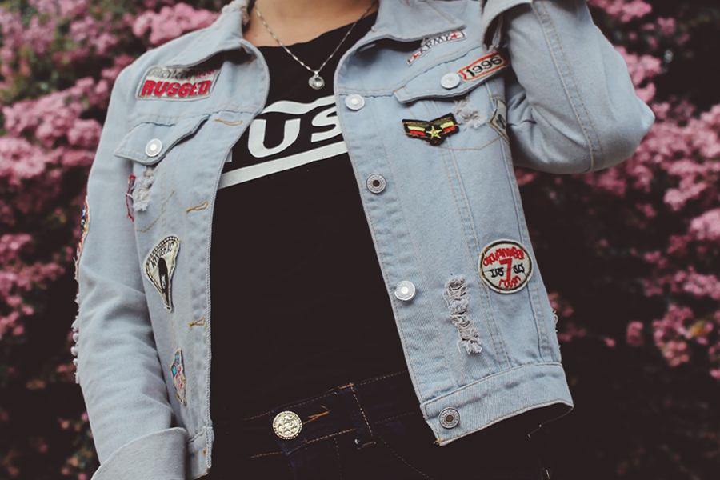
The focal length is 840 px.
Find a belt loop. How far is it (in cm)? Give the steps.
Location: (358, 416)
Edge pixels: (346, 385), (369, 446)
Span in the image = sqrt((369 - 346)^2 + (446 - 385)^2) = 65 px
Real span ≈ 5.9 cm
Distance from the camera = focal length * real span / span in the image = 840 * 5.9 / 65 = 76.2 cm
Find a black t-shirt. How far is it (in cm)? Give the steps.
Location: (294, 251)
Edge pixels: (287, 402), (303, 43)
Span in the image = sqrt((303 - 287)^2 + (402 - 43)^2) = 359 px
Real span ≈ 34.7 cm
Distance from the camera = focal length * real span / span in the image = 840 * 34.7 / 359 = 81.2 cm
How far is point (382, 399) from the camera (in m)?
0.765
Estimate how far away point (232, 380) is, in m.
0.813
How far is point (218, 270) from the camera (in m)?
0.837
